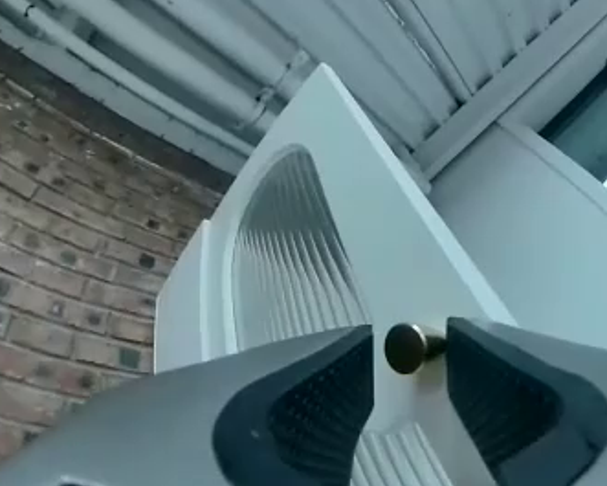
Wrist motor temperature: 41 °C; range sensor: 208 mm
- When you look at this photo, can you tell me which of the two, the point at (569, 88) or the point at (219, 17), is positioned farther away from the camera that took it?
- The point at (569, 88).
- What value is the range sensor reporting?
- 208 mm
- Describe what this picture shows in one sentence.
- A gripper with two dark-padded fingers is positioned around a round brass knob on a white cabinet door with an arched ribbed panel, with a brick wall and a white ceiling behind it.
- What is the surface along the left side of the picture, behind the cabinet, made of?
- Brick
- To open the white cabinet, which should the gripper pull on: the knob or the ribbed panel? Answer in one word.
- Knob
